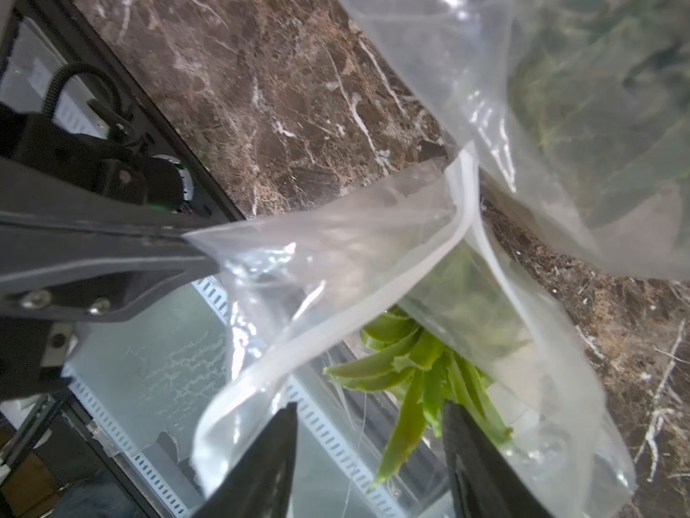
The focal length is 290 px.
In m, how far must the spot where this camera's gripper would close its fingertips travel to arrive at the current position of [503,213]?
0.254

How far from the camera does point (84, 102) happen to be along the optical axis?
41.3 centimetres

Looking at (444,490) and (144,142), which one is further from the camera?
(144,142)

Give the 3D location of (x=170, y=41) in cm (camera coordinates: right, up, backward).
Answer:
(-20.4, 24.0, -36.2)

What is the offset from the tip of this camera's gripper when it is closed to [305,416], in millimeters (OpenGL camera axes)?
(-62, -157, -321)

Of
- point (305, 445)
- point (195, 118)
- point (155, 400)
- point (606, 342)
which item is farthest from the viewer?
point (155, 400)

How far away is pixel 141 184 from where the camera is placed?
0.165 meters

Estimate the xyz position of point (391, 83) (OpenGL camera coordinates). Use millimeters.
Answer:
(48, 164, -288)

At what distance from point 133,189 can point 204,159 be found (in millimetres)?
248

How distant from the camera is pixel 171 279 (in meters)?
0.122

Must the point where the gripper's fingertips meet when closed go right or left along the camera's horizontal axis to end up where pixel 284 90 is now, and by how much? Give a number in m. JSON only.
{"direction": "left", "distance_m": 0.074}

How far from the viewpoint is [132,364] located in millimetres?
512

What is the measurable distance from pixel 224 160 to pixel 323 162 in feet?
0.435

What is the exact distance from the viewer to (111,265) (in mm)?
99

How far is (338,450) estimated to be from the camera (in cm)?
41.0

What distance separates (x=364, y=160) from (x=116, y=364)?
52.8cm

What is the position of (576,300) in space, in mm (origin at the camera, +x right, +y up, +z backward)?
(234, -39, -271)

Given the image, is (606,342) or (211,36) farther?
(211,36)

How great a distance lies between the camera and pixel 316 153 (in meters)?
0.330

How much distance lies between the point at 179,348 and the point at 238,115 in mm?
331

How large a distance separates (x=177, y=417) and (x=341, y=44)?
0.561m

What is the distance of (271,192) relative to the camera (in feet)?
1.184

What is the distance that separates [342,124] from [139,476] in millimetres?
690

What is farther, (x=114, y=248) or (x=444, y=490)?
(x=444, y=490)

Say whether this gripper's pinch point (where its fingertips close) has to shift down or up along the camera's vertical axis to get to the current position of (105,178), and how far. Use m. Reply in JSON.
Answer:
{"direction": "up", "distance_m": 0.086}

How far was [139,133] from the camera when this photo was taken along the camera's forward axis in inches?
15.35

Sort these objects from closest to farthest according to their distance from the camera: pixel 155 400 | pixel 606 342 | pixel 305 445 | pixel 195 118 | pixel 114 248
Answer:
pixel 114 248 → pixel 606 342 → pixel 195 118 → pixel 305 445 → pixel 155 400
